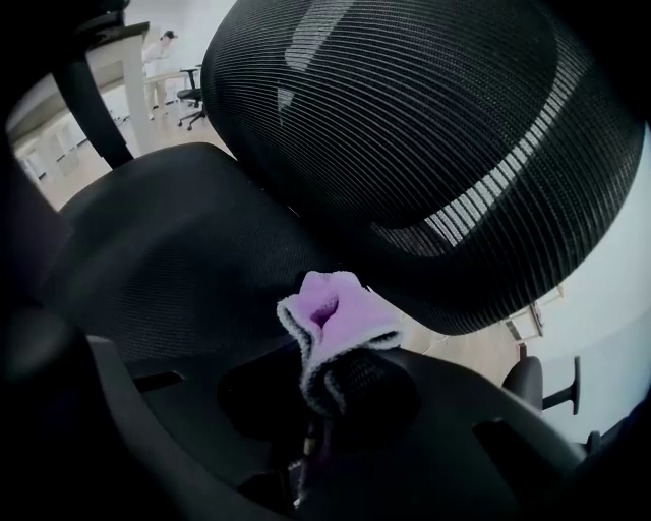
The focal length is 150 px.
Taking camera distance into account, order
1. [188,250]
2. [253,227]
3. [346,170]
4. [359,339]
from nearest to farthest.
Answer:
[359,339], [346,170], [188,250], [253,227]

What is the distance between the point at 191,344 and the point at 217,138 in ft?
5.926

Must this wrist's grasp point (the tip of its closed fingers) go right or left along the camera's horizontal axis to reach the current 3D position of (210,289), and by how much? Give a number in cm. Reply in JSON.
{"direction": "left", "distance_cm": 9.1}

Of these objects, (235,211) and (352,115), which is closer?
(352,115)

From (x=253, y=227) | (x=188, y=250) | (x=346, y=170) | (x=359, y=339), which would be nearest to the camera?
(x=359, y=339)

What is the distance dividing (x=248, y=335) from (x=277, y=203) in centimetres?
17.0

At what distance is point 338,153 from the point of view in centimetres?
9.4

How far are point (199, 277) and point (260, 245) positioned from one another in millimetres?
66

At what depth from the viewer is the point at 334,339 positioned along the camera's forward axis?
8.2 cm

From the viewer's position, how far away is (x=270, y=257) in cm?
14.9

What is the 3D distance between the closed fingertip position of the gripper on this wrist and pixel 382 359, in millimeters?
53

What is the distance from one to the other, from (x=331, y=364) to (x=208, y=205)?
208mm

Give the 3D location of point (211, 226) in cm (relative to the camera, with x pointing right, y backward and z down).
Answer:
(-12.5, -14.4, -3.4)

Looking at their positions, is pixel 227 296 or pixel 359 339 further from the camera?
pixel 227 296

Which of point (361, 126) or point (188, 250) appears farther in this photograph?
point (188, 250)

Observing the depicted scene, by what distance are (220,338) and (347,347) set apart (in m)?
0.095

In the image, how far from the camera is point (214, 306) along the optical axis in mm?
106

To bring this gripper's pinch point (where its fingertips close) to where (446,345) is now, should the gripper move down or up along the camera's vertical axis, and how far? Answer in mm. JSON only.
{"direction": "down", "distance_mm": 458}

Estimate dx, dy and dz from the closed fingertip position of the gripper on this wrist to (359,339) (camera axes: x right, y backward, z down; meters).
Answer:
(0.025, 0.033, -0.011)

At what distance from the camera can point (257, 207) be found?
186mm

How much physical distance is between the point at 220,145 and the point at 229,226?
61.07 inches

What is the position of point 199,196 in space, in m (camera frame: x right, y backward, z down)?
(-0.160, -0.156, -0.078)

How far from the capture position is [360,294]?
0.105 metres

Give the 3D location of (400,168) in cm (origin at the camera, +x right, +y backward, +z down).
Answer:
(4.1, -7.3, -4.9)

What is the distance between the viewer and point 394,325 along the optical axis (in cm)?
7.5

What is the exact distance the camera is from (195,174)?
169mm

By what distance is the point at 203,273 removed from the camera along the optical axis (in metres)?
0.117
